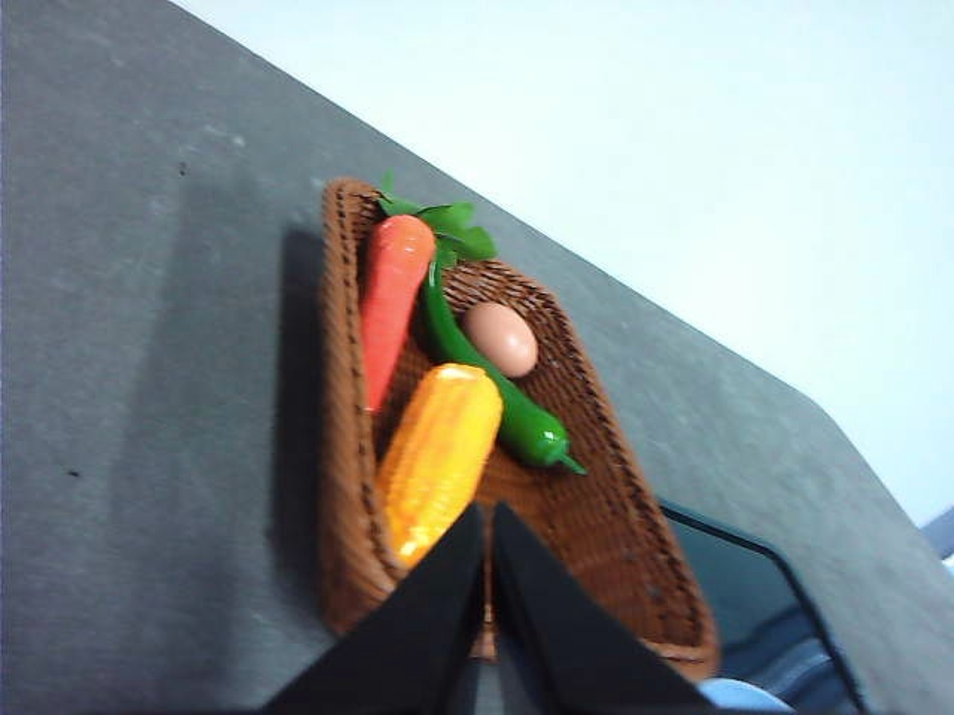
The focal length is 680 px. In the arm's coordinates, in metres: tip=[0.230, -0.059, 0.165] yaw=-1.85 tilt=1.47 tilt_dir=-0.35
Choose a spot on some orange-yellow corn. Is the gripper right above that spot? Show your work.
Orange-yellow corn: at (436, 461)
Spot straight below the gripper: below the picture
Gap right in the picture ≈ 0.030 m
Gap up in the picture ≈ 0.134 m
Picture right, in the arm's axes = (cos(yaw), sin(yaw)) = (cos(-1.85), sin(-1.85)) = (-0.276, -0.961)
Picture up, in the arm's axes = (-sin(yaw), cos(yaw)) = (0.961, -0.276)
Move = gap right × picture right + gap up × picture up = 0.030 × (-0.276, -0.961) + 0.134 × (0.961, -0.276) = (0.120, -0.066) m
Goal = tip + move = (0.230, -0.059) + (0.120, -0.066) = (0.350, -0.125) m
Length of the move = √(0.120² + (-0.066)²) = 0.137 m
Lined up (within 0.02 m)? 0.137 ≥ 0.02, so no
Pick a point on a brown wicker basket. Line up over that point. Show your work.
Brown wicker basket: at (626, 553)
Spot straight below the gripper: below the picture
Gap right in the picture ≈ 0.156 m
Gap up in the picture ≈ 0.170 m
Picture right, in the arm's axes = (cos(yaw), sin(yaw)) = (cos(-1.85), sin(-1.85)) = (-0.276, -0.961)
Picture up, in the arm's axes = (-sin(yaw), cos(yaw)) = (0.961, -0.276)
Move = gap right × picture right + gap up × picture up = 0.156 × (-0.276, -0.961) + 0.170 × (0.961, -0.276) = (0.120, -0.197) m
Goal = tip + move = (0.230, -0.059) + (0.120, -0.197) = (0.350, -0.256) m
Length of the move = √(0.120² + (-0.197)²) = 0.231 m
Already lined up (within 0.02 m)? 0.231 ≥ 0.02, so no
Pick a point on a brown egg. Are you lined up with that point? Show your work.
Brown egg: at (500, 337)
Spot straight below the gripper: below the picture
Gap right in the picture ≈ 0.069 m
Gap up in the picture ≈ 0.304 m
Picture right, in the arm's axes = (cos(yaw), sin(yaw)) = (cos(-1.85), sin(-1.85)) = (-0.276, -0.961)
Picture up, in the arm's axes = (-sin(yaw), cos(yaw)) = (0.961, -0.276)
Move = gap right × picture right + gap up × picture up = 0.069 × (-0.276, -0.961) + 0.304 × (0.961, -0.276) = (0.273, -0.150) m
Goal = tip + move = (0.230, -0.059) + (0.273, -0.150) = (0.503, -0.209) m
Length of the move = √(0.273² + (-0.150)²) = 0.311 m
Lined up (within 0.02 m)? 0.311 ≥ 0.02, so no
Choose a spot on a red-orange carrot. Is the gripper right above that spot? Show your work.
Red-orange carrot: at (385, 306)
Spot straight below the gripper: below the picture
Gap right in the picture ≈ -0.011 m
Gap up in the picture ≈ 0.239 m
Picture right, in the arm's axes = (cos(yaw), sin(yaw)) = (cos(-1.85), sin(-1.85)) = (-0.276, -0.961)
Picture up, in the arm's axes = (-sin(yaw), cos(yaw)) = (0.961, -0.276)
Move = gap right × picture right + gap up × picture up = -0.011 × (-0.276, -0.961) + 0.239 × (0.961, -0.276) = (0.233, -0.055) m
Goal = tip + move = (0.230, -0.059) + (0.233, -0.055) = (0.463, -0.114) m
Length of the move = √(0.233² + (-0.055)²) = 0.239 m
Lined up (within 0.02 m)? 0.239 ≥ 0.02, so no
